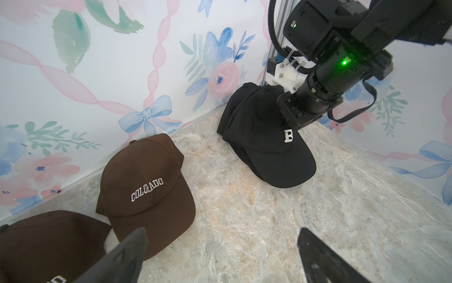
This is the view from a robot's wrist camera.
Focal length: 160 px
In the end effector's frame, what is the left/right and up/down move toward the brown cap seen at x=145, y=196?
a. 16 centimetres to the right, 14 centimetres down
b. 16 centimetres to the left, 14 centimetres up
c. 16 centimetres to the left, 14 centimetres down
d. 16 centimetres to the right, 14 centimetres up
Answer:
c.
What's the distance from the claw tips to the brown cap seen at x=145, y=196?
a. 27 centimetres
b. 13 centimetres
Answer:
a.
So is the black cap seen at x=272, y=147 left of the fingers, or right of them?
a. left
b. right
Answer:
b.
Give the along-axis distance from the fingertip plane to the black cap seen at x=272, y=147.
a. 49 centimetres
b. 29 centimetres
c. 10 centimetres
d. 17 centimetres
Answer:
b.
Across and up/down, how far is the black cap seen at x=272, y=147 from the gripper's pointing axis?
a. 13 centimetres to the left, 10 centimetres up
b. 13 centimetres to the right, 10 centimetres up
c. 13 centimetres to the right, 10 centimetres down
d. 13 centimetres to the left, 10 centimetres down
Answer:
c.
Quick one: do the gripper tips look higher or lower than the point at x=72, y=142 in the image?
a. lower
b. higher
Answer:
a.
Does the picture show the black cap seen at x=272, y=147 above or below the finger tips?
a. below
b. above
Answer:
b.
